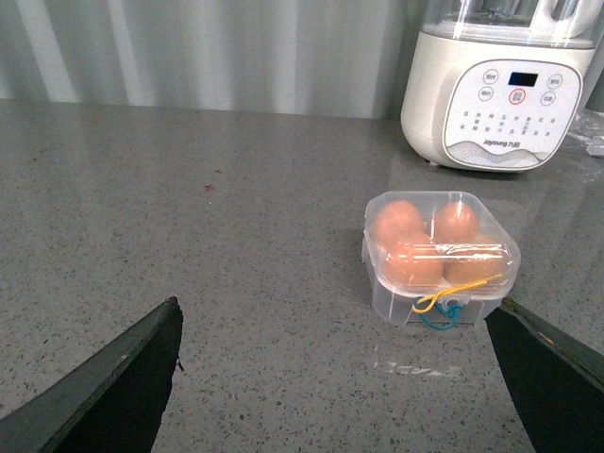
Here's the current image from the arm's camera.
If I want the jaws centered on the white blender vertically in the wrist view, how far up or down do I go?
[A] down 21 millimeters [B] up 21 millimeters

[B] up 21 millimeters

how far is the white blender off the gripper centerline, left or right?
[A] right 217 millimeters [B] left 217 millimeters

[A] right 217 millimeters

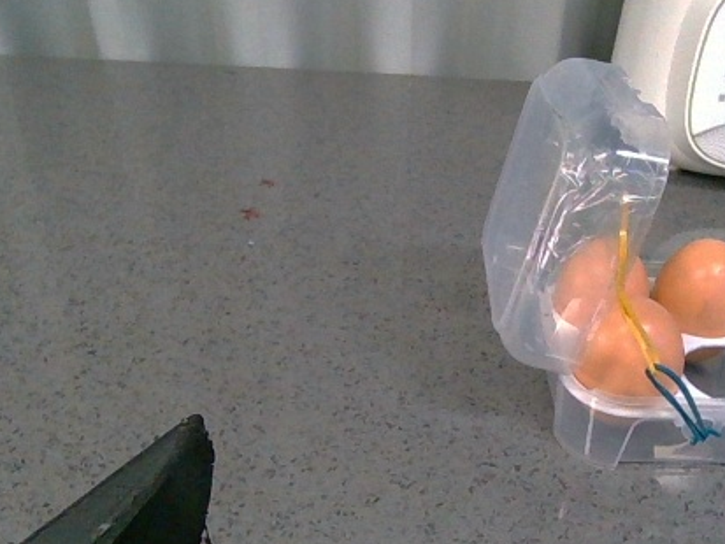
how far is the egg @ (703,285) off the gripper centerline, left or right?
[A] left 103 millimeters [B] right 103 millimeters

[B] right 103 millimeters

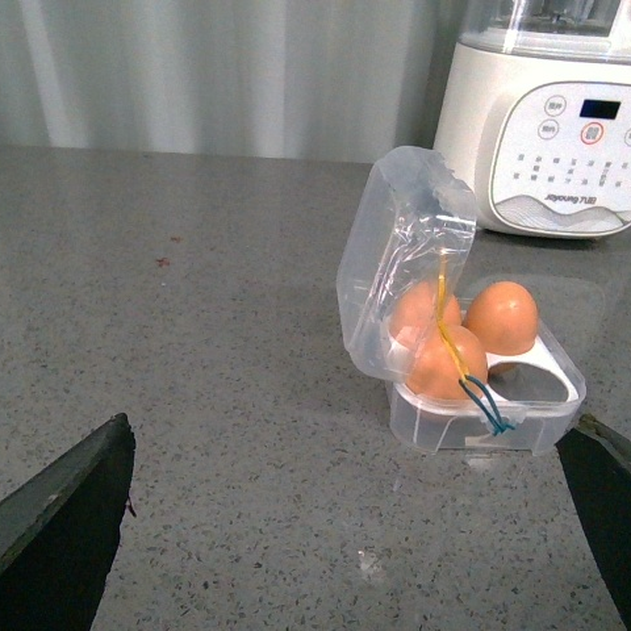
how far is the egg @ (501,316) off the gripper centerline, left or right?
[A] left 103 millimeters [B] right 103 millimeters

[B] right 103 millimeters

